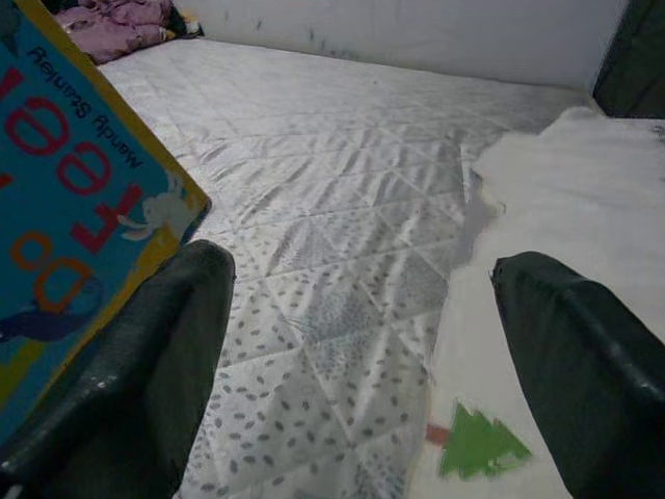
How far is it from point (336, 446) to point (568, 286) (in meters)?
0.279

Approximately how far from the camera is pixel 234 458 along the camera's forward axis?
0.298m

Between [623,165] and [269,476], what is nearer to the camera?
[269,476]

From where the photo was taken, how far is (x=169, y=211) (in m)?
0.247

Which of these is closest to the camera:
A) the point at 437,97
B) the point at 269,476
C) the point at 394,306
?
the point at 269,476

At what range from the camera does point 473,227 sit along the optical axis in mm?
407

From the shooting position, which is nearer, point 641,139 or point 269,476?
point 269,476

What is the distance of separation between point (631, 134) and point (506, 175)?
12.0 cm

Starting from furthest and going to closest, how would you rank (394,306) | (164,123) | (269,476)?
1. (164,123)
2. (394,306)
3. (269,476)

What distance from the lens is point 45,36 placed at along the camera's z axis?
0.187 metres

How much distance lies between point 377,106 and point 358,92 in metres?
0.115

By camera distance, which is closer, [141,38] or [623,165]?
[623,165]

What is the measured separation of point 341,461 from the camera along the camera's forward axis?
304mm

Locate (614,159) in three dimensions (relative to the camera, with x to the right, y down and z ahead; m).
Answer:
(0.252, -0.074, 0.376)

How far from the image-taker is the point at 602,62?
3.740ft

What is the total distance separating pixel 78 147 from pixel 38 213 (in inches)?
1.44

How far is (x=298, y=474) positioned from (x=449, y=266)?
0.301 metres

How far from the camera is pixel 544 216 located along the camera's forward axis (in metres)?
0.341

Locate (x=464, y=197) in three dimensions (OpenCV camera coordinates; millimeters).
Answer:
(205, -71, 652)

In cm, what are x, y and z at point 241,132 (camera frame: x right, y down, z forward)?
(-17.0, -20.8, 79.7)

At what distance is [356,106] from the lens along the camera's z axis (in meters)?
0.970

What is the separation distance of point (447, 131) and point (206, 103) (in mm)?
518

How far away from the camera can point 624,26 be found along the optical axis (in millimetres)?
1034
